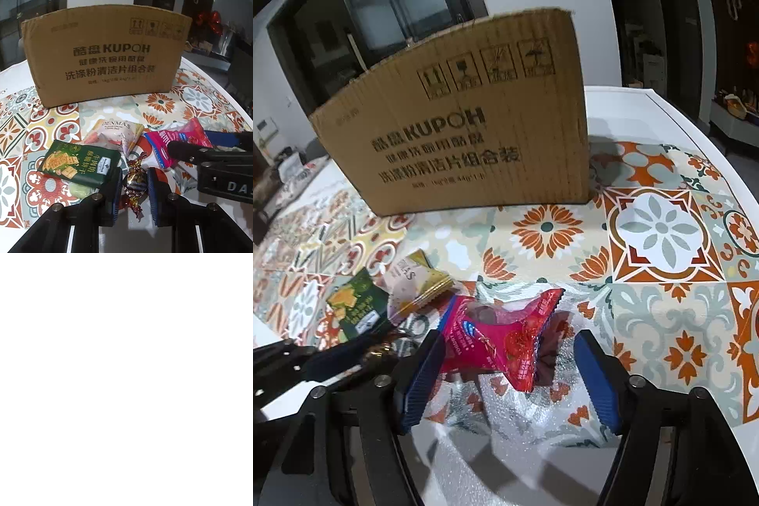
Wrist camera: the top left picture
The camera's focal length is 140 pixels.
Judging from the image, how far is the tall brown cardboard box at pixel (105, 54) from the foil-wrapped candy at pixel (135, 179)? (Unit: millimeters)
154 millimeters

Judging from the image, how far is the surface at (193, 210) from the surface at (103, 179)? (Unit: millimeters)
81 millimeters

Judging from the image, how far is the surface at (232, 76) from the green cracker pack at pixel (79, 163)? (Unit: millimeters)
1591 millimeters

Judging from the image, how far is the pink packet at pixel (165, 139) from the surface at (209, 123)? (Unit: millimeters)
115 millimeters

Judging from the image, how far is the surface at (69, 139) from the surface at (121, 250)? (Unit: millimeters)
142 millimeters

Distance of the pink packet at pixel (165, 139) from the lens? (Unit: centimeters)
14.9 centimeters

